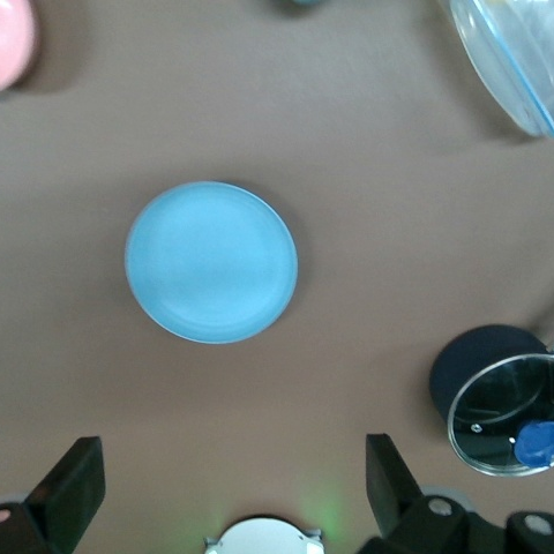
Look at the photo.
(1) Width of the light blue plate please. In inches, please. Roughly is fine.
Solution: 8
